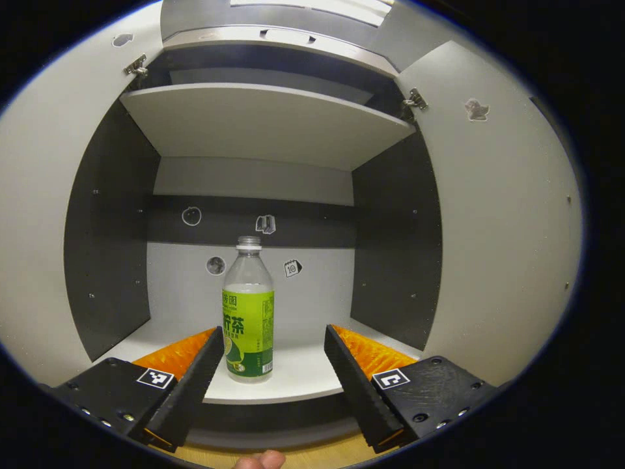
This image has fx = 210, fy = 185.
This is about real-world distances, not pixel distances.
**Question:** I want to know how far the spot at (x=297, y=118) is from the spot at (x=166, y=107).
**Answer:** 0.211 meters

**Question:** What is the distance between the camera and the spot at (x=301, y=314)?
**Answer:** 0.431 meters

**Question:** Tell me how far it is between the spot at (x=195, y=146) and the spot at (x=150, y=359).
**Answer:** 0.411 meters

**Question:** camera to the spot at (x=150, y=359) distance pls
**Answer:** 0.069 meters

**Question:** Figure out whether the spot at (x=292, y=355) or the spot at (x=231, y=331) is nearer the camera.
**Answer:** the spot at (x=231, y=331)

